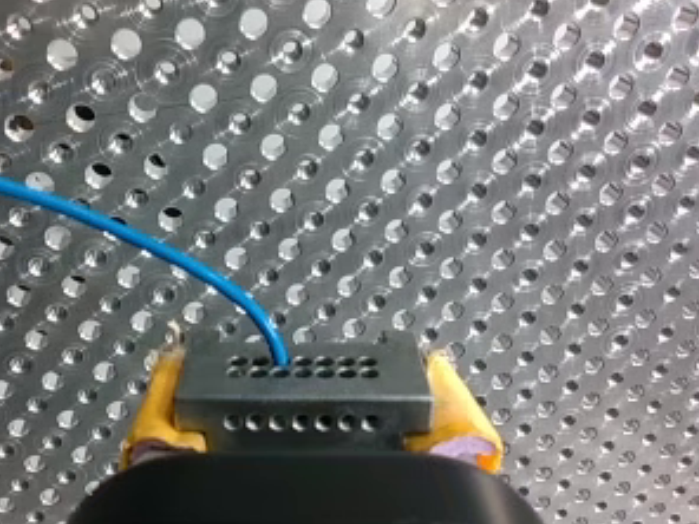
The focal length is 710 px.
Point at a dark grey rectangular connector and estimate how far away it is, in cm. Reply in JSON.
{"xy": [345, 400], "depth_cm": 11.3}
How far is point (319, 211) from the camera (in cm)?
25.8
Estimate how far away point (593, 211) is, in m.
0.268
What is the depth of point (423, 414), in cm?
11.4
